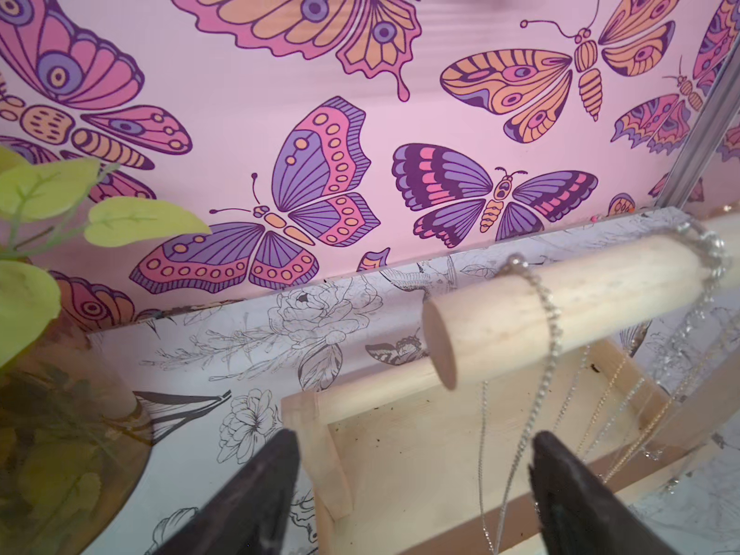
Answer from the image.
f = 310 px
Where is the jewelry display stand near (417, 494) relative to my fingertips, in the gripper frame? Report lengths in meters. right: 0.001 m, down: 0.174 m, forward: 0.085 m
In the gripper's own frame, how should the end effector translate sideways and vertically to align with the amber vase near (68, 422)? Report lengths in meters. left: 0.268 m, down: 0.118 m
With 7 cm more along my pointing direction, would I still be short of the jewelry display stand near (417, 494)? yes
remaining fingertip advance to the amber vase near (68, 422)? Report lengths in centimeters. roughly 10.2 cm
